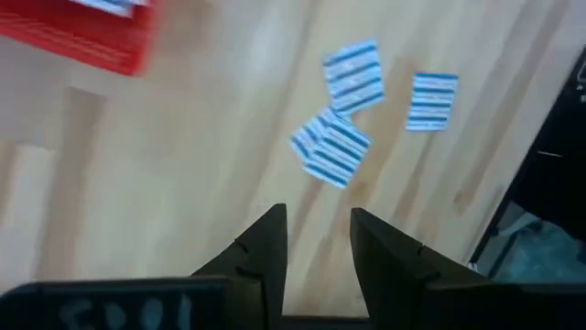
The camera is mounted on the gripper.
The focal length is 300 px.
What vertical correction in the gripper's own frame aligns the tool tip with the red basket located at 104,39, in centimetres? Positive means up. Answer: 7.0
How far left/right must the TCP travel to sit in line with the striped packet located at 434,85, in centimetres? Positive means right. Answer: 14.6
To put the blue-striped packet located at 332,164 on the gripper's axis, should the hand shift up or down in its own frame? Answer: down
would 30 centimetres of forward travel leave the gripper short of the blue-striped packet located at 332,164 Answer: no
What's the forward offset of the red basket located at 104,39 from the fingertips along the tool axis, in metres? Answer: 0.132
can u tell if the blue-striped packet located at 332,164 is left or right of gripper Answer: right
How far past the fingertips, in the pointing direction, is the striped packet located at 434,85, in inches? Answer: 9.8
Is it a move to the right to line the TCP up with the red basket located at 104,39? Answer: no
